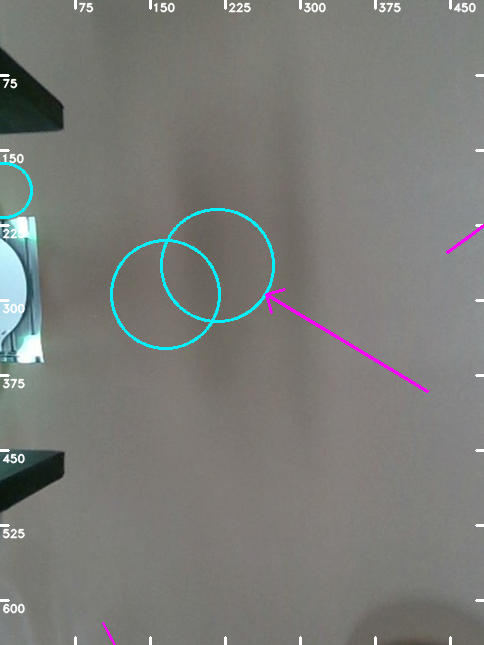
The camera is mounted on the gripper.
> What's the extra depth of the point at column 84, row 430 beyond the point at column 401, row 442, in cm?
~14.4 centimeters
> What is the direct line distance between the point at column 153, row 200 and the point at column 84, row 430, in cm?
~31.2 centimeters
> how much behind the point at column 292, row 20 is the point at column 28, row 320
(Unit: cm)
~15.6 centimeters
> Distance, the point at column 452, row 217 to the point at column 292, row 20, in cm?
~27.3 centimeters
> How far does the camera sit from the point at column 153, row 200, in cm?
~65.1 centimeters
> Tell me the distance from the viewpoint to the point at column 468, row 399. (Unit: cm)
~54.3 centimeters
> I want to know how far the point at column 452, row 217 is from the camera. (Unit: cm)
~53.5 centimeters
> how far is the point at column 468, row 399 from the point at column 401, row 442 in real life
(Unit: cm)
~8.3 centimeters
